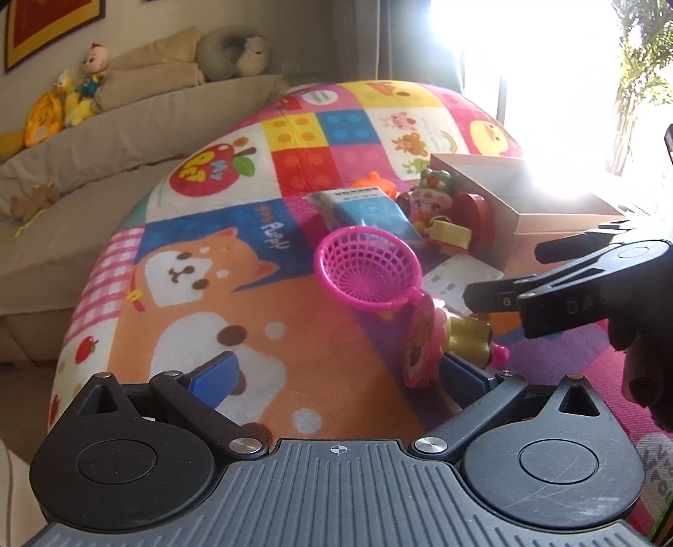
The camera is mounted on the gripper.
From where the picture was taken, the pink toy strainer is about twenty-six centimetres away.
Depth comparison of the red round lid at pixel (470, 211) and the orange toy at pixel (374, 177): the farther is the orange toy.
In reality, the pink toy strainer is eight centimetres wide.
